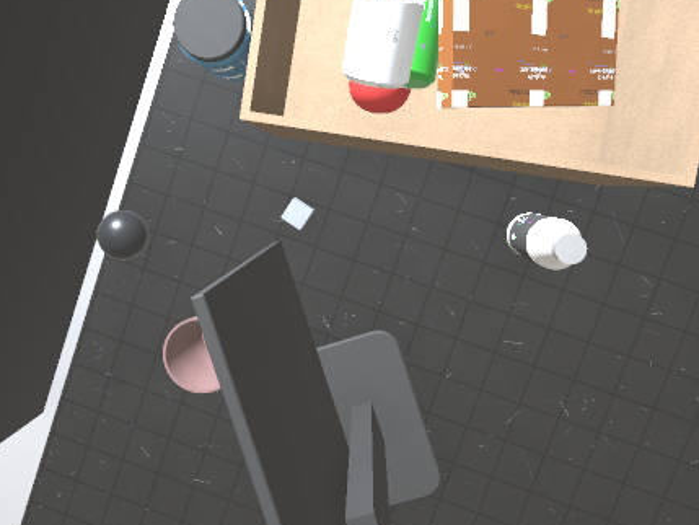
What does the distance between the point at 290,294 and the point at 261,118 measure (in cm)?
17.6

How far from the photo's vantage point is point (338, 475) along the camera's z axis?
58.7 centimetres

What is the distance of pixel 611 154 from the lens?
29.00 inches

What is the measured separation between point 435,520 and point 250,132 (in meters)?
0.546

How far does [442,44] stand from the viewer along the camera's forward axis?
0.546 m

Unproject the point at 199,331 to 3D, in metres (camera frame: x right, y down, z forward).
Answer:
(-0.192, 0.088, 0.807)

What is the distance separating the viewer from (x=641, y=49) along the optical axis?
0.696 metres

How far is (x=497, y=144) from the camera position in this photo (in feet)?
2.545

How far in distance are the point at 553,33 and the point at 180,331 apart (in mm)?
502

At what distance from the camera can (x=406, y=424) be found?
2.677 feet

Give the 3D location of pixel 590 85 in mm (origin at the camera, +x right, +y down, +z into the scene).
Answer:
(229, -169, 614)

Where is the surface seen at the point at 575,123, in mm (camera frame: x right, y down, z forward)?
(269, -167, 770)

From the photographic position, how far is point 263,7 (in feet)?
1.813

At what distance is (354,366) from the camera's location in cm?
80.8

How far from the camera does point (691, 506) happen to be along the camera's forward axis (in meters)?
0.829
